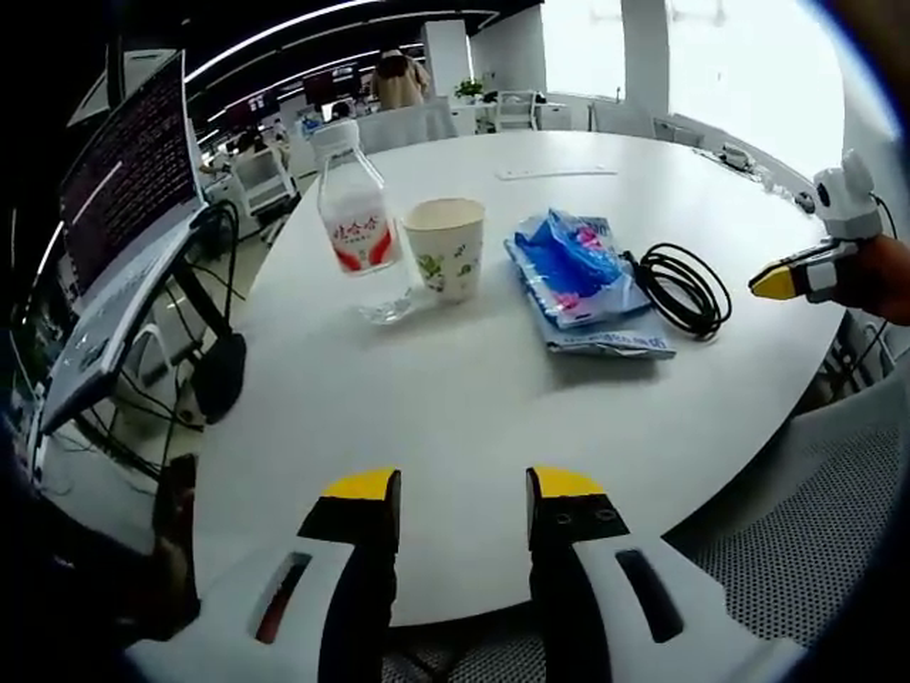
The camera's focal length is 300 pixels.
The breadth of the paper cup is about 0.06 m.
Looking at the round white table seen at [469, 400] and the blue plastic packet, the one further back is the blue plastic packet.
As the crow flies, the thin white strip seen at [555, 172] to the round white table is 0.55 m.
